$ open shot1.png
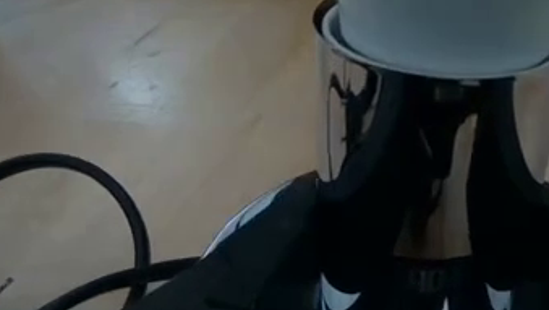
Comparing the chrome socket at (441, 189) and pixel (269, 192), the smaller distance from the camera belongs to the chrome socket at (441, 189).
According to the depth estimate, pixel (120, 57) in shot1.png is 31.0 centimetres from the camera.
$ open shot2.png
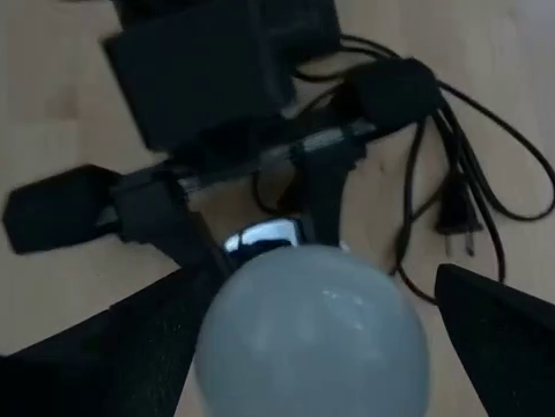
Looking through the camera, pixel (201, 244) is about 18.2 centimetres away.
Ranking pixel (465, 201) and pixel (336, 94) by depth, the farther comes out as pixel (465, 201).
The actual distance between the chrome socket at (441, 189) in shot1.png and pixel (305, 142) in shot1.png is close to 14.2 centimetres.
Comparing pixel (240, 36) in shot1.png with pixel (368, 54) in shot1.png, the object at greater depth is pixel (240, 36) in shot1.png.
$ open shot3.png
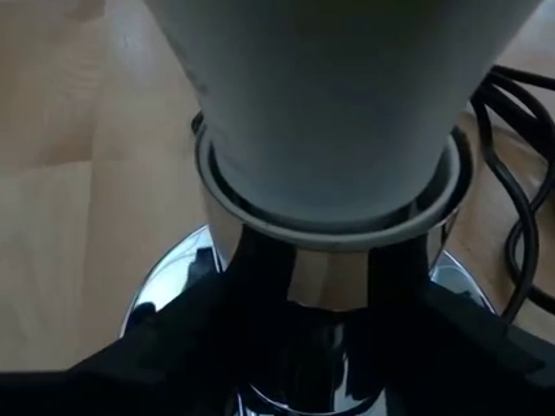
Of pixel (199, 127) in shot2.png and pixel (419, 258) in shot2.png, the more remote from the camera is pixel (419, 258) in shot2.png.
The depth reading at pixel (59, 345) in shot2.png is 6.2 centimetres.
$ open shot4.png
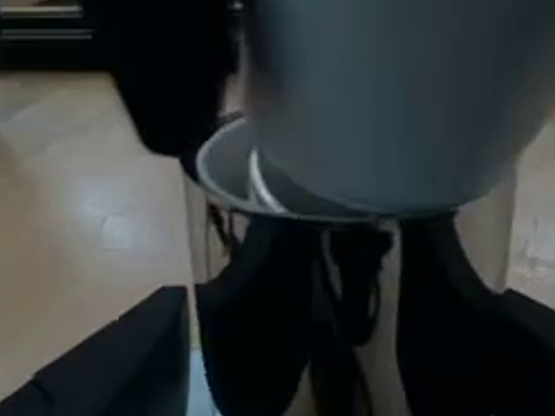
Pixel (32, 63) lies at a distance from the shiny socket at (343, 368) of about 38.8 centimetres.
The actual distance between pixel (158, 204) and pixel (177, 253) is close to 3.7 centimetres.
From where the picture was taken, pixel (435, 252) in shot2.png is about 26.4 centimetres away.
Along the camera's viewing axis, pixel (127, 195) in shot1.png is 19.8 centimetres out.
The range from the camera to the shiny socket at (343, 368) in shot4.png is 7.9 centimetres.
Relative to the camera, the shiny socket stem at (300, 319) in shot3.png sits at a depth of 8.0 centimetres.
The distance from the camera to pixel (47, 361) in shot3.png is 13.0 centimetres.
